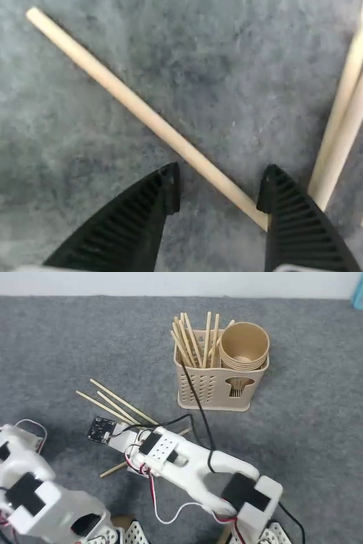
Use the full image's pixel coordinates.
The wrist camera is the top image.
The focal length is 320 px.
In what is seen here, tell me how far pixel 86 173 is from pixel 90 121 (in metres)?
0.021

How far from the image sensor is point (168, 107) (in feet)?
0.410

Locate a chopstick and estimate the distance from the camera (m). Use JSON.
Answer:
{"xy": [133, 102], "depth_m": 0.121}

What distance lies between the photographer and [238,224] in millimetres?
137

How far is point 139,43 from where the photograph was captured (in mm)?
119

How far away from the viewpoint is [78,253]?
8.6 centimetres

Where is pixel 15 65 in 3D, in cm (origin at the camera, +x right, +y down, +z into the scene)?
(-6.1, -2.6, 12.0)

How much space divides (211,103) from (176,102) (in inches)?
0.56

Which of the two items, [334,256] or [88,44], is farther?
[88,44]

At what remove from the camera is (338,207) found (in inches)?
5.36

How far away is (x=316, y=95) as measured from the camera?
0.125 metres

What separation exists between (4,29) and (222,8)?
0.260 feet

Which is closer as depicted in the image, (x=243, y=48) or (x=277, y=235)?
(x=277, y=235)

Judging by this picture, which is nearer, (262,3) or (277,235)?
(277,235)

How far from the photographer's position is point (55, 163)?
0.421 ft

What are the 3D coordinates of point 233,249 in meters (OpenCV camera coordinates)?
(0.022, 0.048, 0.139)

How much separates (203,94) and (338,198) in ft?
0.238

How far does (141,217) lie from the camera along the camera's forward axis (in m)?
0.103
